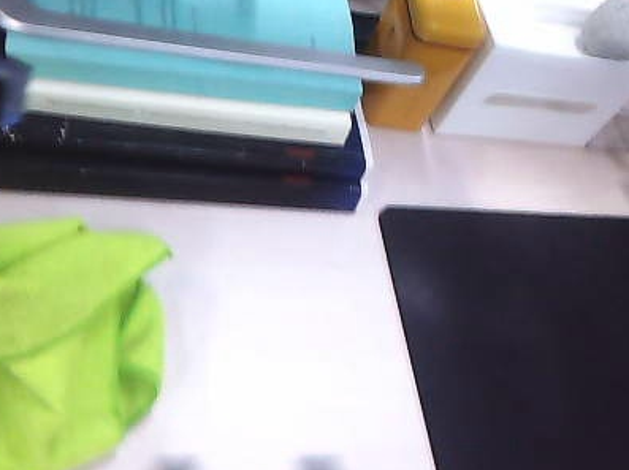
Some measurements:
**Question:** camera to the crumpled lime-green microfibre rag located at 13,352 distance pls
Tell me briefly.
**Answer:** I'd estimate 38.9 centimetres.

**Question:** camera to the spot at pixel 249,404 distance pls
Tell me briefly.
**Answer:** I'd estimate 49.2 centimetres.

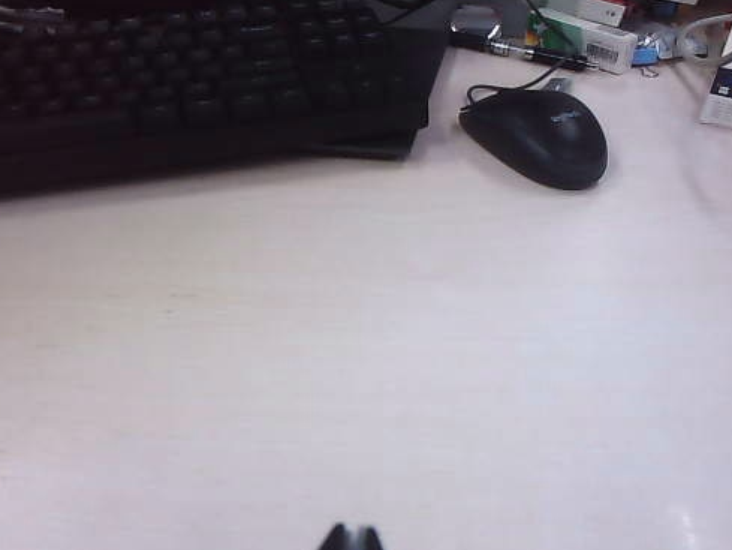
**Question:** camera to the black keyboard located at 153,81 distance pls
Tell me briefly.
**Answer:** I'd estimate 40.8 centimetres.

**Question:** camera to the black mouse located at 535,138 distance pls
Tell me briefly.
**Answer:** I'd estimate 39.2 centimetres.

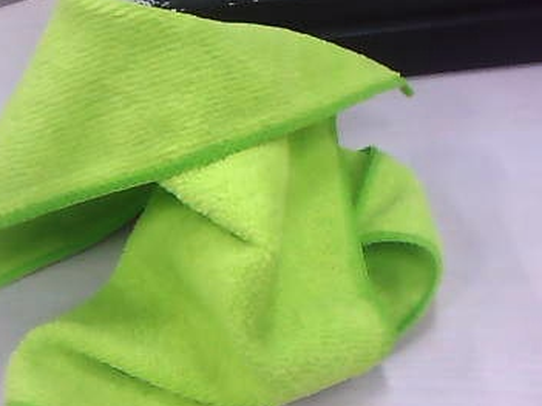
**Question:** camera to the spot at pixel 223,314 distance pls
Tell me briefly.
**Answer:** I'd estimate 20.5 centimetres.

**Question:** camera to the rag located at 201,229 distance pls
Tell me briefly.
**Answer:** I'd estimate 21.9 centimetres.

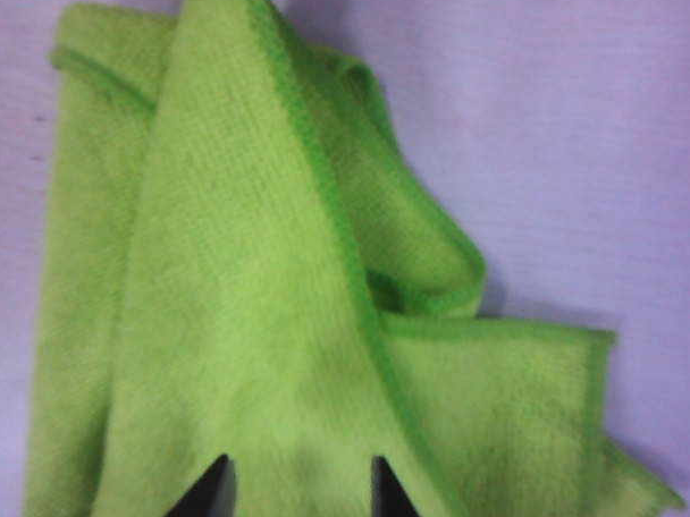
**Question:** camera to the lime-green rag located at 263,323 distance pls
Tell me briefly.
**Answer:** I'd estimate 13.6 centimetres.

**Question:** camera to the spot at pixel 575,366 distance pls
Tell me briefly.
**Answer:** I'd estimate 14.9 centimetres.

